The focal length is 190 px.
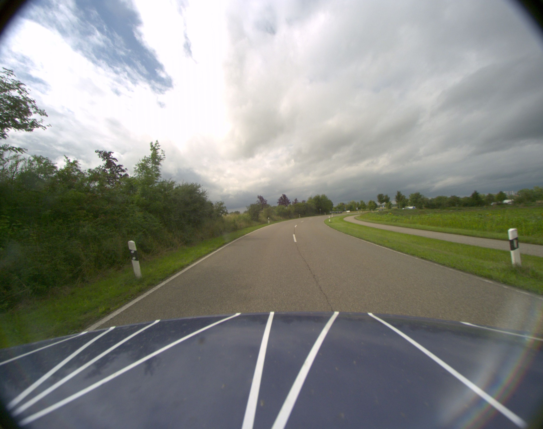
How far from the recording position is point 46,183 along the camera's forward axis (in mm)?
6726

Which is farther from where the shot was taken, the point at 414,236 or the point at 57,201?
the point at 414,236

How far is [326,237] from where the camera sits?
1379 centimetres

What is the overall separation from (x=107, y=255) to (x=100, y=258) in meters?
0.20

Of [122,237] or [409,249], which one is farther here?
[409,249]

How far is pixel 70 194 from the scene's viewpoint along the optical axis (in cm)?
578

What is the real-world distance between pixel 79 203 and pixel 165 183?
6.05 metres

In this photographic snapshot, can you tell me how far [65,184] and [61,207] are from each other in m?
1.14

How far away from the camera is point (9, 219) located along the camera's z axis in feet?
17.0

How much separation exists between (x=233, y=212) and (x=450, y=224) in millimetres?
28783

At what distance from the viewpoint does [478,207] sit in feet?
224

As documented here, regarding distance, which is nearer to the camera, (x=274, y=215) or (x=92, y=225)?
(x=92, y=225)

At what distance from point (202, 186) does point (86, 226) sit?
671 cm

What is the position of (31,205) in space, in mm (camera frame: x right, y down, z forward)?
(-6908, -310, 5472)

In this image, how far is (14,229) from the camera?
5333 mm

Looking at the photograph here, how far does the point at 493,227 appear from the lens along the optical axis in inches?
450

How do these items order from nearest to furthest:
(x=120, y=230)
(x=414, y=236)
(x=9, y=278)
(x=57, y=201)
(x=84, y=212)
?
(x=9, y=278), (x=57, y=201), (x=84, y=212), (x=120, y=230), (x=414, y=236)

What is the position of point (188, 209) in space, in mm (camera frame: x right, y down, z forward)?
(-4925, -414, 11229)

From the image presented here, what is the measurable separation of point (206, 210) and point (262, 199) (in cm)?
4217

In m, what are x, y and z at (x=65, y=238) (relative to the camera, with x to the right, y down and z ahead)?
(-6.27, 0.66, 5.77)

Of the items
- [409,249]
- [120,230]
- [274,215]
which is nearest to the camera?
[120,230]

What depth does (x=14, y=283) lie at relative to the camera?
3847 mm

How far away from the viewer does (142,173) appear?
31.3 feet
